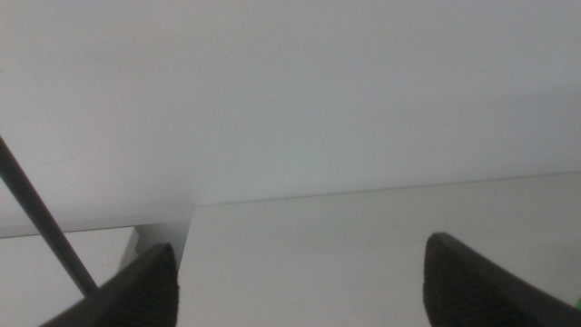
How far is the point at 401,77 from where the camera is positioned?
58.3 cm

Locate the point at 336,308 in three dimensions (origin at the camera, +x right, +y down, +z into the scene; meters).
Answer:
(0.061, 0.190, 0.540)

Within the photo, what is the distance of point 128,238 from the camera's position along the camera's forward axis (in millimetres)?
690

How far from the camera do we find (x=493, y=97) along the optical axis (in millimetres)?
602

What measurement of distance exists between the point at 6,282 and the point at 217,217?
33.9cm

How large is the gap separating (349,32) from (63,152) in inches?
18.74

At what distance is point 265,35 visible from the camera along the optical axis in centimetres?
54.6

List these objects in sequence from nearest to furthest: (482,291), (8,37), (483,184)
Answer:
(482,291)
(8,37)
(483,184)

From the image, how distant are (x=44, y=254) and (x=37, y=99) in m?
0.262

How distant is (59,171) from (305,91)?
0.424 meters

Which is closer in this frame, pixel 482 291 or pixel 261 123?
pixel 482 291

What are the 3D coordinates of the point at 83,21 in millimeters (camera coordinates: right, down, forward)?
(-265, -183, 532)

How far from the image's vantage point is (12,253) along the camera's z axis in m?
0.695

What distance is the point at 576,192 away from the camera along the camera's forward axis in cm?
64.2

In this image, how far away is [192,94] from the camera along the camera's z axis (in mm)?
595

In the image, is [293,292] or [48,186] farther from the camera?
[48,186]

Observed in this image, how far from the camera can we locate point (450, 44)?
1.824 ft

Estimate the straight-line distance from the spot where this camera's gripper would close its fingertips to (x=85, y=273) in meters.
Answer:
0.440

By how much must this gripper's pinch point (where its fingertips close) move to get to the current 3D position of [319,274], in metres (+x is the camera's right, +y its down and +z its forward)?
(0.037, 0.127, 0.465)

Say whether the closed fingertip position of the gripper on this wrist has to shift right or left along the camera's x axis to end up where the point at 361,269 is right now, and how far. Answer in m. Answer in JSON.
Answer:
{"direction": "right", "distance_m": 0.097}

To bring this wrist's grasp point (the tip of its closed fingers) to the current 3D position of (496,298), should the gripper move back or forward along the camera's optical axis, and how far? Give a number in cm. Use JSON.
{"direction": "back", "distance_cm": 3.7}

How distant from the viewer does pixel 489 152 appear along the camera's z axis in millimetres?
660

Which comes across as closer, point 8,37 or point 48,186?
point 8,37

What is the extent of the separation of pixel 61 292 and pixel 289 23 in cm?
51.2

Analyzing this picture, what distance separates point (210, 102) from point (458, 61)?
0.355 meters

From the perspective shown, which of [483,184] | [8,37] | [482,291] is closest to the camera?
[482,291]

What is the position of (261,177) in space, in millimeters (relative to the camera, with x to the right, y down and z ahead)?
(-47, 23, 690)
